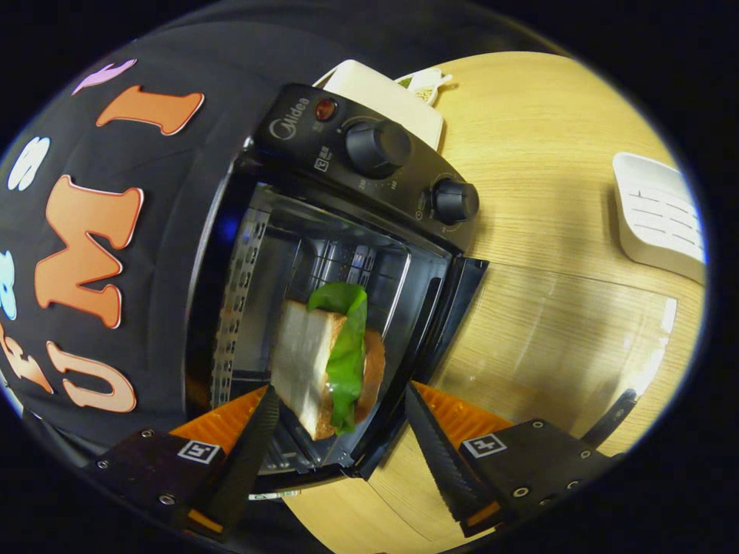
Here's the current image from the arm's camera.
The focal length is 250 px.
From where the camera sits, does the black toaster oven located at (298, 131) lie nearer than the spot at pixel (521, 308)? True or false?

True

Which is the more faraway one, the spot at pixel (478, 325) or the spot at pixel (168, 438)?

The spot at pixel (478, 325)

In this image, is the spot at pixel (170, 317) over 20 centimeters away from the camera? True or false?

True

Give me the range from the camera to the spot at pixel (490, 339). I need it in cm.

17.7 centimeters

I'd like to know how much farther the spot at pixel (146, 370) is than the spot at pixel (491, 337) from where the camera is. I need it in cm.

22.5 centimeters

